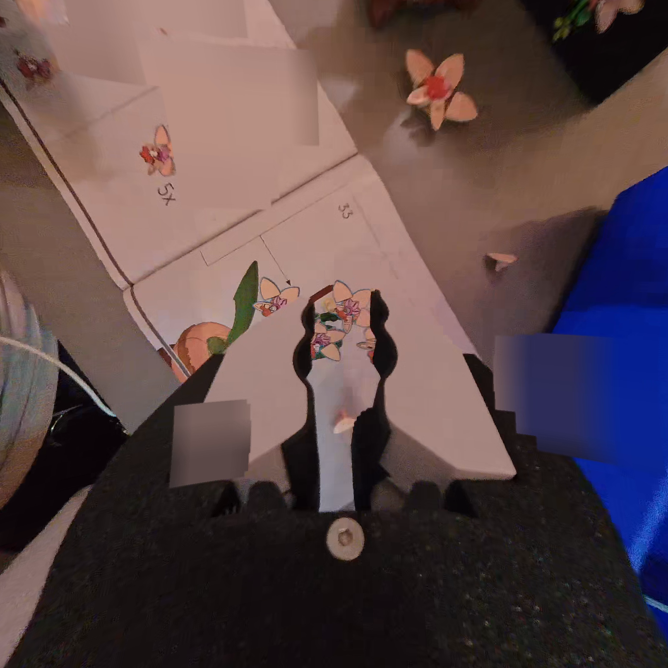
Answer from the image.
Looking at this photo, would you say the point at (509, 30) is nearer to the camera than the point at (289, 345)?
No.

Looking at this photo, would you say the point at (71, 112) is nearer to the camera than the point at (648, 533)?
No.

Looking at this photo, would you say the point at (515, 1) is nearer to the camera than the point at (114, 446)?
Yes.

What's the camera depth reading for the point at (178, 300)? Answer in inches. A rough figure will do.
About 8 in.

